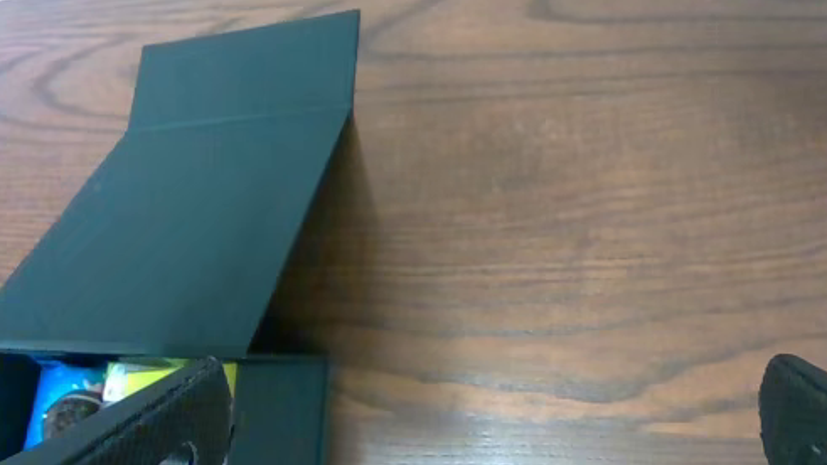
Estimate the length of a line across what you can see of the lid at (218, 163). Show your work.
True span: about 26.0 cm
Opposite edges: (97, 352), (311, 19)
Span in pixels = sqrt((311 - 97)^2 + (352 - 19)^2) = 396 px
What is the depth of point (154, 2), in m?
0.463
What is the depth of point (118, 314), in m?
0.300
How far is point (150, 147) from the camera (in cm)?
40.6
